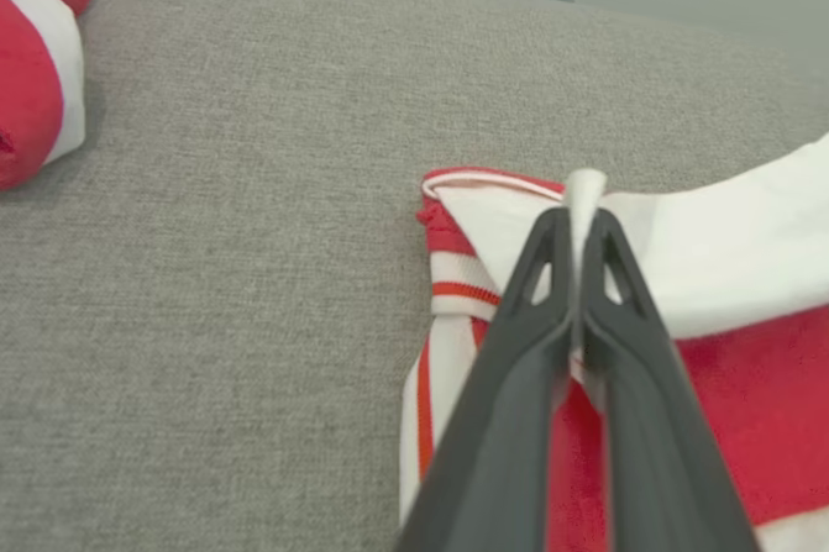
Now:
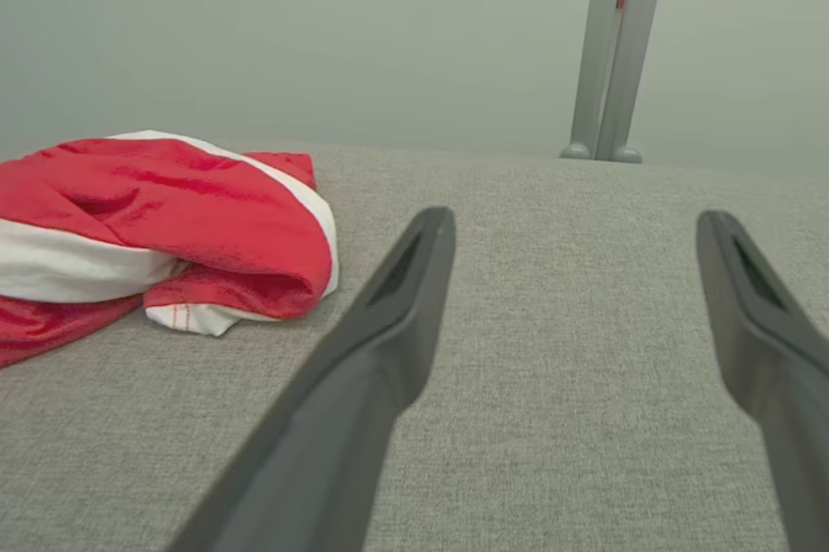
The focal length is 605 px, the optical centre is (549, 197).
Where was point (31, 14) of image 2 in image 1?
out of view
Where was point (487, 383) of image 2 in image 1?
[305, 297]
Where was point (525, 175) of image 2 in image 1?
[414, 1]
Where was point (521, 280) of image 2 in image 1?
[383, 144]
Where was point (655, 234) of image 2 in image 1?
[577, 90]
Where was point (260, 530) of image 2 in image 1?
on the gripper
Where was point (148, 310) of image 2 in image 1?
out of view
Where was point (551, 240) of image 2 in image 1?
[435, 89]
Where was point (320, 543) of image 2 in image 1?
on the gripper
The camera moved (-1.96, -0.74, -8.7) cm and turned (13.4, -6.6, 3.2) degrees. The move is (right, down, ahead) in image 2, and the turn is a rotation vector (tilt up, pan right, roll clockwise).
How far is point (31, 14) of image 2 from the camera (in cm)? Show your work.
Match in image 1: out of view, so can't triangulate
Depth ≈ 63.4 cm
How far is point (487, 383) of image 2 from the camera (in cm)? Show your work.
Match in image 1: (305, 297)
Lens distortion: small
Corrected for the turn = (305, 297) rotated by (-13.4, 6.6, -3.2) degrees = (379, 456)
Shift in x = 379 - 487 = -108 px
Pixels from centre = 379 - 549 = -170 px
Depth = (focal length × move right - pixels from centre × move ahead) / shift = (605 × (-1.96) - (-170) × (-8.7)) / (-108) = (-1185.8 - 1479) / (-108) = -2664.8 / (-108) = 24.7 cm
